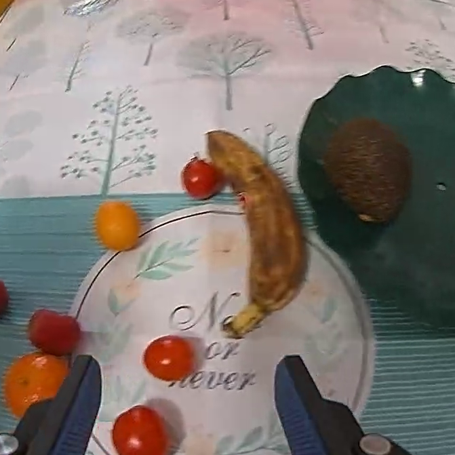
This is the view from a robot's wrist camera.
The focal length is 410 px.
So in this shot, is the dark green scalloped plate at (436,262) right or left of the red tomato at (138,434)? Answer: right
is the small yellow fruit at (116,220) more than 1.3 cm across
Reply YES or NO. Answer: YES
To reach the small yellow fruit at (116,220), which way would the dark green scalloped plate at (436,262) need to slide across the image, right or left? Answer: left
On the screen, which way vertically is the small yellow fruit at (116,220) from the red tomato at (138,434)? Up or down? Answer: up
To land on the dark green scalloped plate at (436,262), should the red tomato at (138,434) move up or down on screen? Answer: up
